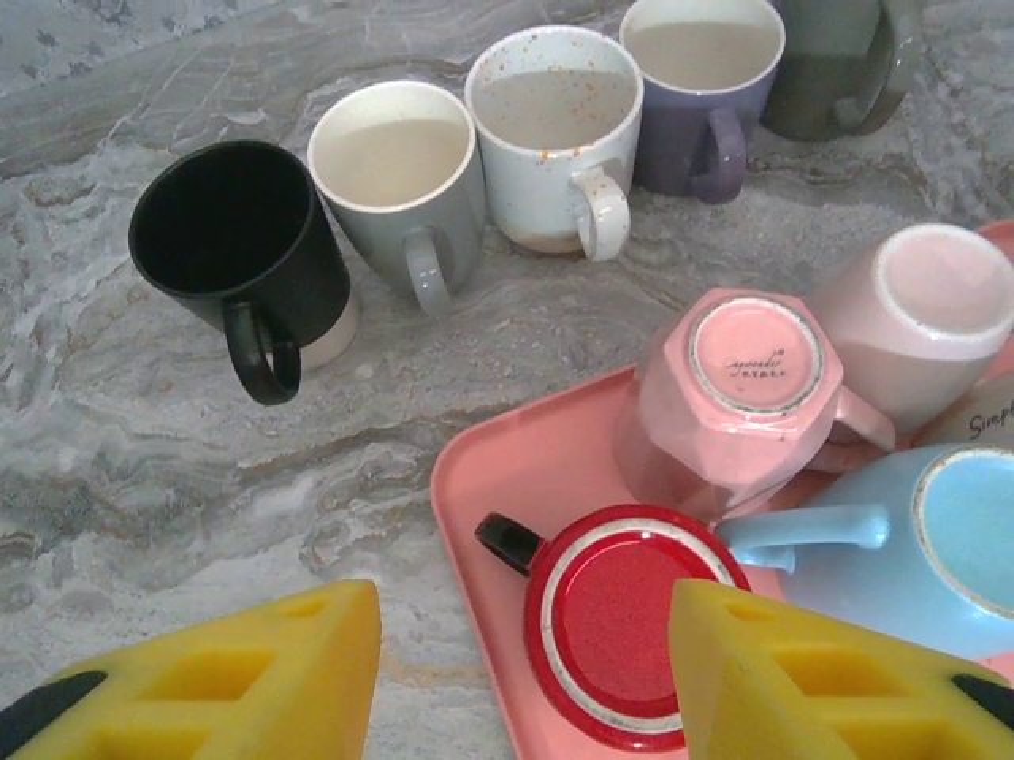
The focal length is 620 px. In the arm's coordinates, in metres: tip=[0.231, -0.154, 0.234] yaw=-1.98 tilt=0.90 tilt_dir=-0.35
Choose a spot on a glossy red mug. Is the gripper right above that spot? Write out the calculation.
Glossy red mug: at (618, 626)
Where the gripper would land: (553, 652)
Error right in the picture: about 0.024 m
Error up in the picture: about 0.008 m
Picture right, in the arm's axes = (cos(yaw), sin(yaw)) = (cos(-1.98), sin(-1.98)) = (-0.398, -0.917)
Picture up, in the arm's axes = (-sin(yaw), cos(yaw)) = (0.917, -0.398)
Move = error right * picture right + error up * picture up = 0.024 * (-0.398, -0.917) + 0.008 * (0.917, -0.398) = (-0.002, -0.025) m
Target = tip + move = (0.231, -0.154) + (-0.002, -0.025) = (0.229, -0.179) m
Distance to move = sqrt((-0.002)^2 + (-0.025)^2) = 0.025 m
Lined up (within 0.02 m)? 0.025 >= 0.02, so no
